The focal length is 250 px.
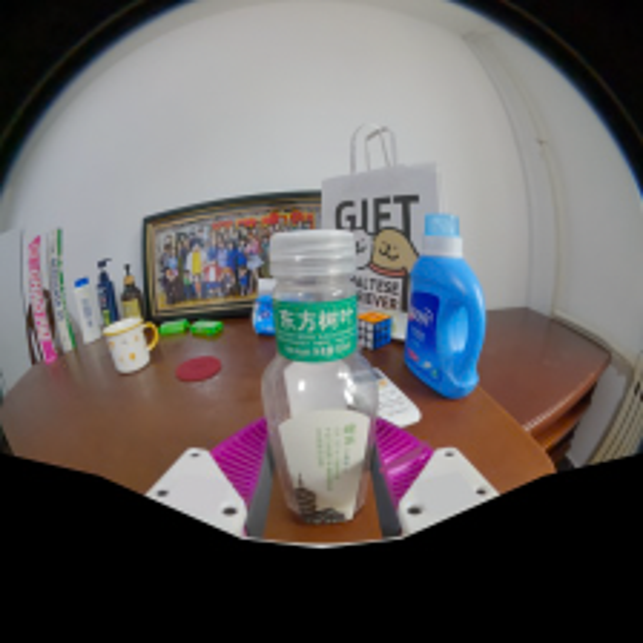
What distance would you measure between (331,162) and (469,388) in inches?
28.39

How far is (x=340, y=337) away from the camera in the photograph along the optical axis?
0.362 feet

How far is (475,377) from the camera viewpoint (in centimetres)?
28.3

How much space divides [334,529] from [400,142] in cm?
96.2

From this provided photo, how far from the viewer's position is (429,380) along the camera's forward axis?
32.4 cm

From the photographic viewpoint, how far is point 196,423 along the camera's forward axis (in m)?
0.268

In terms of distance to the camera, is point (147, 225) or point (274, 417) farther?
point (147, 225)

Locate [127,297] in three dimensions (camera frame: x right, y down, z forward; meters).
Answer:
(-0.554, -0.065, 0.547)

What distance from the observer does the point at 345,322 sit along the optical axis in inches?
4.35

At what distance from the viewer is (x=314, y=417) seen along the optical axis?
0.110 metres

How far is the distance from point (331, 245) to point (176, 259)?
2.325ft

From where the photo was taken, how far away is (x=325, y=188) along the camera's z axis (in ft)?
1.749

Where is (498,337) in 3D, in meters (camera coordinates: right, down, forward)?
(0.493, 0.048, 0.580)

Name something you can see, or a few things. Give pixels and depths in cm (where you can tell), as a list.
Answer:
- clear plastic bottle (317, 360)
- blue detergent jug (440, 302): 29.7 cm
- white mug (130, 343): 36.4 cm
- wooden table (116, 426)
- pink pack (41, 294)
- white GIFT bag (383, 216): 44.0 cm

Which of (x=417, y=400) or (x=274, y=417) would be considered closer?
(x=274, y=417)

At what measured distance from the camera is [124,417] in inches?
9.91

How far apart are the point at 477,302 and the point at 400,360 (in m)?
0.191
